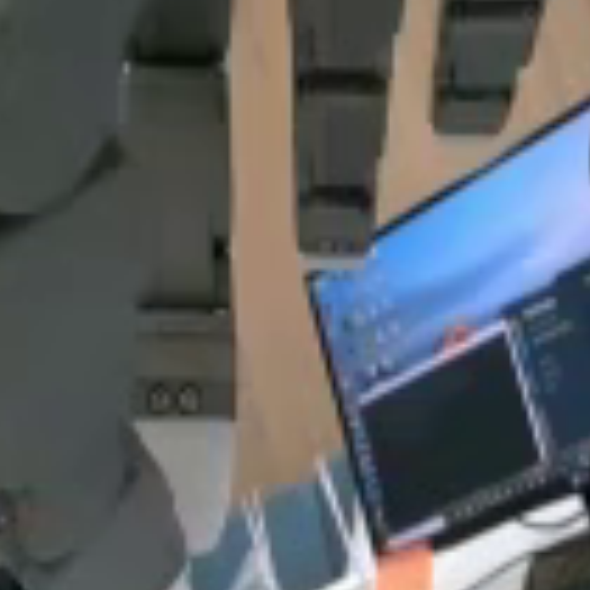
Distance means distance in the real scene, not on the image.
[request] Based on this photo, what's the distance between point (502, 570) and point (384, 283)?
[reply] The estimated distance from point (384, 283) to point (502, 570) is 33.7 centimeters.
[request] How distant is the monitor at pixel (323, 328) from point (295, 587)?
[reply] The monitor at pixel (323, 328) lies at a distance from point (295, 587) of about 155.5 centimeters.
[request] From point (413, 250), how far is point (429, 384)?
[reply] The estimated distance from point (429, 384) to point (413, 250) is 13.4 centimeters.
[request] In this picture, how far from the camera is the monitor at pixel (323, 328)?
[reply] The monitor at pixel (323, 328) has a depth from the camera of 105.1 centimeters.
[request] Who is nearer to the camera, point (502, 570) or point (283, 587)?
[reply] In this photo, of point (502, 570) and point (283, 587), the one closer to the camera is point (502, 570).
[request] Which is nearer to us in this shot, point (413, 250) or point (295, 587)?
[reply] Measured from the camera, the closer of point (413, 250) and point (295, 587) is point (413, 250).
